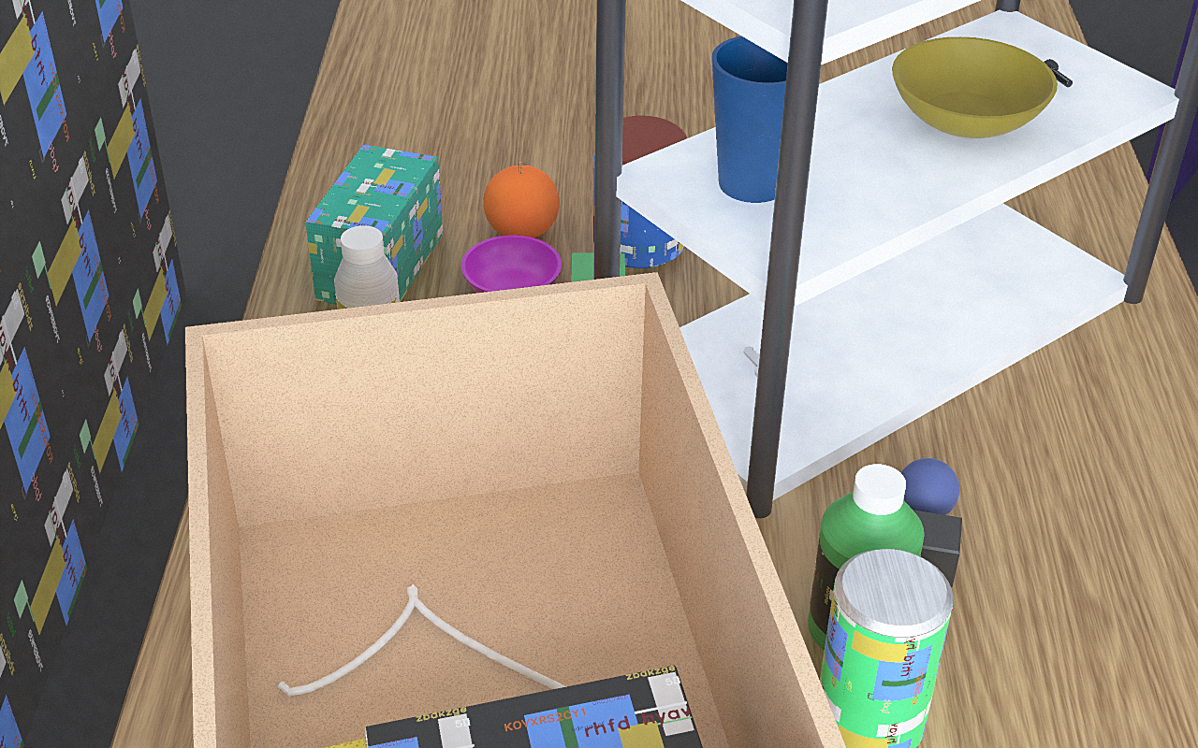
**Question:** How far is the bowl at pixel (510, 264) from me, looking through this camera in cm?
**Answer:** Looks like 132.9 centimeters.

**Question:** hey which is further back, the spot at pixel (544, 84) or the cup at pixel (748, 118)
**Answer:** Probably the spot at pixel (544, 84).

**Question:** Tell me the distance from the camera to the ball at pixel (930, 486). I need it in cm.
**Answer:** I'd say 108.5 centimeters.

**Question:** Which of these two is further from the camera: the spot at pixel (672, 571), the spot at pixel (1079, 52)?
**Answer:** That would be the spot at pixel (1079, 52).

